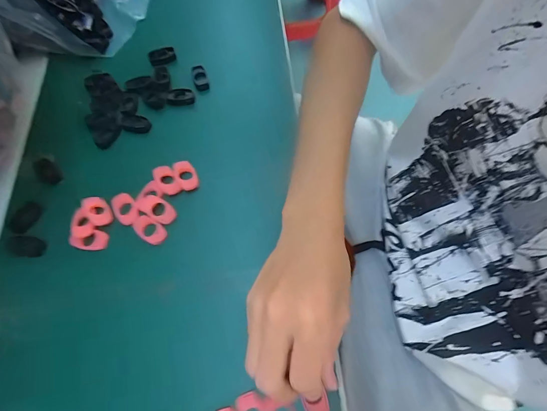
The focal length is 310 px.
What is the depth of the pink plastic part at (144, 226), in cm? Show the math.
Edge pixels: (135, 220), (165, 239)
Physical size: about 3.2 cm
Apparent size = sqrt((165 - 135)^2 + (239 - 220)^2) = 36 px
Distance from the camera = focal length * physical size / apparent size = 310 * 3.2 / 36 = 27.6 cm
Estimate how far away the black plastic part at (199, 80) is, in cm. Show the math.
Edge pixels: (196, 65), (204, 91)
Physical size: about 3.1 cm
Apparent size = sqrt((204 - 196)^2 + (91 - 65)^2) = 27 px
Distance from the camera = focal length * physical size / apparent size = 310 * 3.1 / 27 = 35.6 cm
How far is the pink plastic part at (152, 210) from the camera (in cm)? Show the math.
Edge pixels: (138, 198), (174, 220)
Physical size: about 3.8 cm
Apparent size = sqrt((174 - 138)^2 + (220 - 198)^2) = 42 px
Distance from the camera = focal length * physical size / apparent size = 310 * 3.8 / 42 = 28.0 cm
